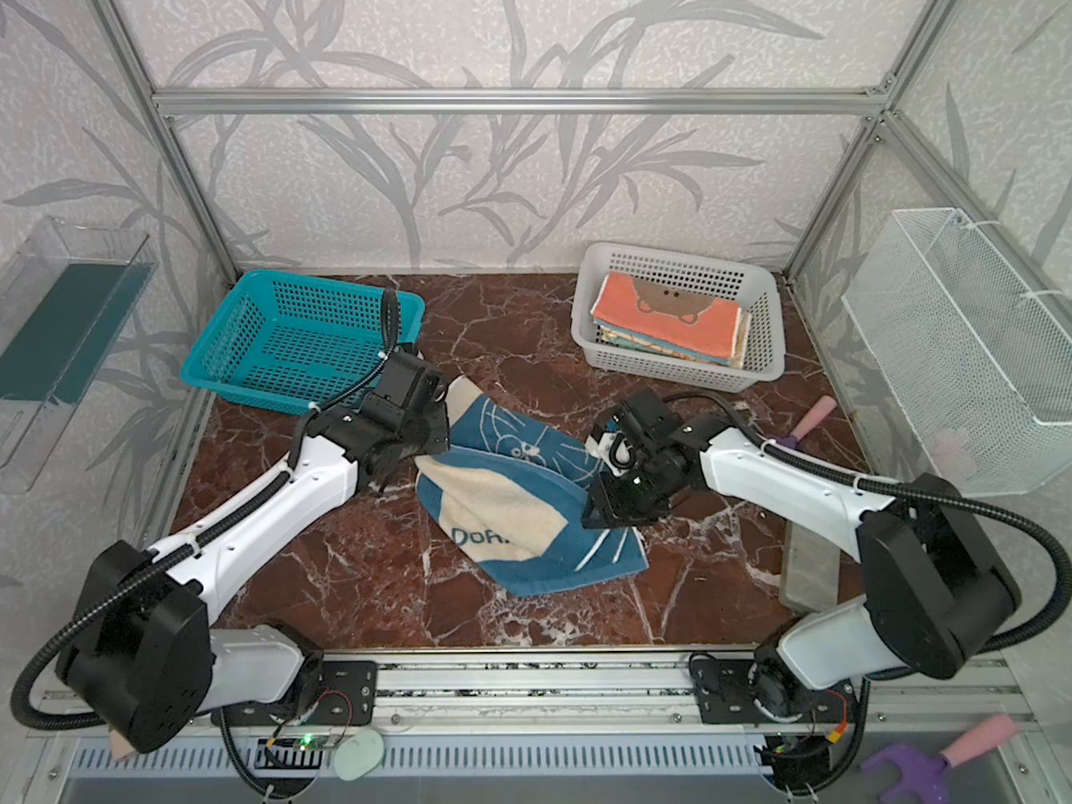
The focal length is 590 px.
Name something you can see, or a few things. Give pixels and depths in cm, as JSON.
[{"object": "white plastic basket", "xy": [712, 324], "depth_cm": 109.4}, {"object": "brown red bear towel", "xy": [692, 314], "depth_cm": 110.7}, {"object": "white wire mesh basket", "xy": [973, 392], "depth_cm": 80.7}, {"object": "pale green oval pad", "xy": [359, 751], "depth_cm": 70.3}]
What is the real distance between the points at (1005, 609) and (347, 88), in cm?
101.9
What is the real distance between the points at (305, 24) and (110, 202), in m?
0.403
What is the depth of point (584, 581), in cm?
84.4
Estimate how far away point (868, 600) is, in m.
0.480
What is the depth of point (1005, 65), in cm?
77.9
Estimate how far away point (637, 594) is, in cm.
83.7
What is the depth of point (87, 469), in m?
0.854
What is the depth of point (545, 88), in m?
0.980
